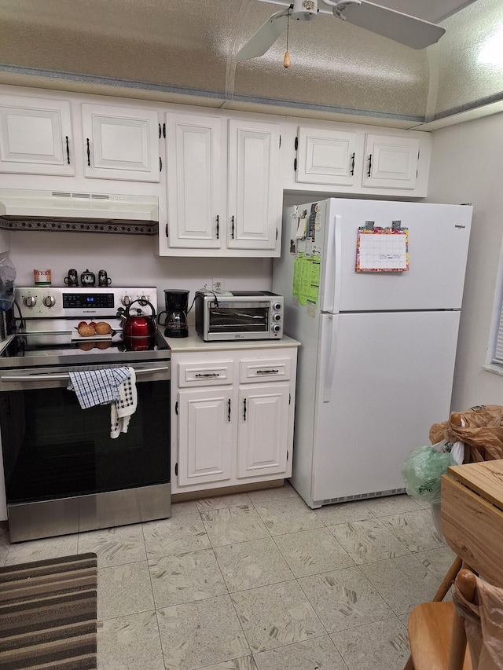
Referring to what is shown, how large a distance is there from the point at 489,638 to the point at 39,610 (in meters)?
1.85

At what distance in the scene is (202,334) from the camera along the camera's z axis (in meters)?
2.64

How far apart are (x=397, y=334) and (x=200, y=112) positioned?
1665 millimetres

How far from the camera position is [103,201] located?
98.0 inches

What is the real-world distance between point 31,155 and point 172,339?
3.95 ft

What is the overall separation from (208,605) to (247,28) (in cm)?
271

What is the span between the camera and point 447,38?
2586 millimetres

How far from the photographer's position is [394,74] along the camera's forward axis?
2715 mm

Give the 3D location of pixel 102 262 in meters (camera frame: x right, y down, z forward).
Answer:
(-0.94, -0.45, 2.91)

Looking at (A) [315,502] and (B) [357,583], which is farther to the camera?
(A) [315,502]

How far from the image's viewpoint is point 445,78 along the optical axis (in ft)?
8.86

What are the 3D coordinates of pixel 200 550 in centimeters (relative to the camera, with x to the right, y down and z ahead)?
(-25, 107, 231)

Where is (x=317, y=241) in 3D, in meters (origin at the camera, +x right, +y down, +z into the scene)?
(0.35, -0.50, 2.47)

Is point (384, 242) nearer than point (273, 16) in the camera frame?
No

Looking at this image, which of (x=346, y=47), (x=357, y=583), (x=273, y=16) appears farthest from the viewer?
(x=346, y=47)

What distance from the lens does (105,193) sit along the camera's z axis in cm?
254

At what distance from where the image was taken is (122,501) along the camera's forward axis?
2441 millimetres

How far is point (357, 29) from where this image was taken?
247 centimetres

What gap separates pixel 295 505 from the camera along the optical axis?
2.73 m

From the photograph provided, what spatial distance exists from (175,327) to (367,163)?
1.58 meters

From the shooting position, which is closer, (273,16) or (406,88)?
(273,16)

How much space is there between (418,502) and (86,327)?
7.24 feet

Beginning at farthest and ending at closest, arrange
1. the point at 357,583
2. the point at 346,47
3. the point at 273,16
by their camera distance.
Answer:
the point at 346,47, the point at 357,583, the point at 273,16
